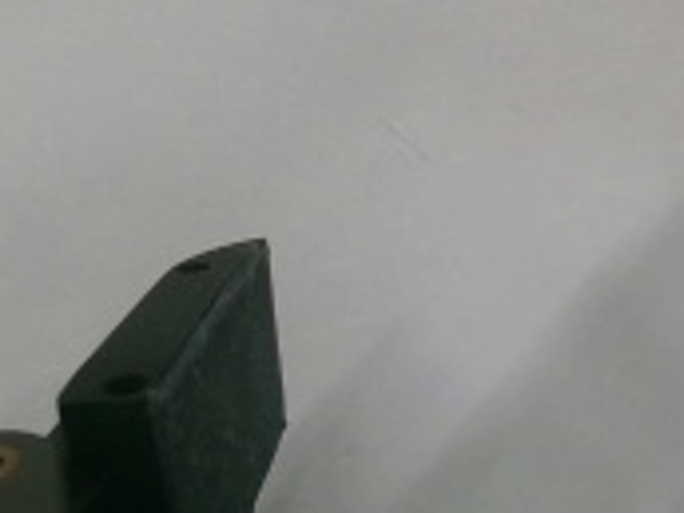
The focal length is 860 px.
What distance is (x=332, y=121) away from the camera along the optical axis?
152 mm

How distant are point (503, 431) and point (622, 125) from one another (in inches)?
2.43

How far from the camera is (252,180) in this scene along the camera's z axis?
5.74 inches

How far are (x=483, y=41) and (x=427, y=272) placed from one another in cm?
5.1

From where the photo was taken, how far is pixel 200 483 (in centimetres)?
7.7

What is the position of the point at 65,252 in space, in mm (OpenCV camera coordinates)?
(-42, 0, 140)

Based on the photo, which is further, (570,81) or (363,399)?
(570,81)

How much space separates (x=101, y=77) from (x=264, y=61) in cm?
2.8

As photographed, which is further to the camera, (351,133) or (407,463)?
(351,133)

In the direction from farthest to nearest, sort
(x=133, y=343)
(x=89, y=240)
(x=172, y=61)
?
1. (x=172, y=61)
2. (x=89, y=240)
3. (x=133, y=343)

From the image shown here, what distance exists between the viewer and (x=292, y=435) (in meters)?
0.121

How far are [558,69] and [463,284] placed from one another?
49mm

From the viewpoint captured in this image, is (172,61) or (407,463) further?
(172,61)

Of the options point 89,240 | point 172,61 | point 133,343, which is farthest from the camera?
point 172,61

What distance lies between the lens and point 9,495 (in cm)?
6.6

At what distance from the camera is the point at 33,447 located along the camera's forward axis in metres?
0.071

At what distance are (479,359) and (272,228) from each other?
39mm

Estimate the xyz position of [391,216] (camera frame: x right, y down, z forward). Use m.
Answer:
(0.008, -0.006, 0.140)

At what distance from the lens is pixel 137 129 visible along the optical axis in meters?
0.153

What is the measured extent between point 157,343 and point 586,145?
9.3 centimetres

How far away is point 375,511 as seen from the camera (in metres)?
0.114

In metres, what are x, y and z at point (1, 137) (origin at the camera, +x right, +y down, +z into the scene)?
(-0.056, -0.019, 0.153)

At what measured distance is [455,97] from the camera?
0.154 meters
